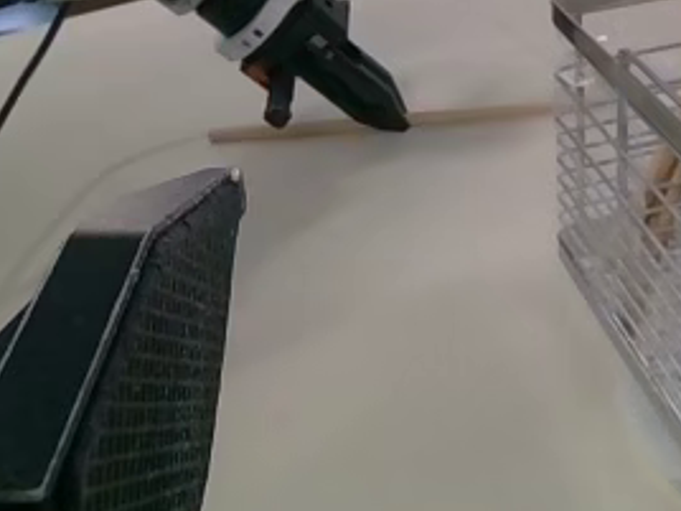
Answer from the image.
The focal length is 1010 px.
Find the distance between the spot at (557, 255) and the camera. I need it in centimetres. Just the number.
45.6

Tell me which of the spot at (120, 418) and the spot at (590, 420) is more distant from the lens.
spot at (590, 420)

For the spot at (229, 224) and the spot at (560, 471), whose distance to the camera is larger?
spot at (560, 471)

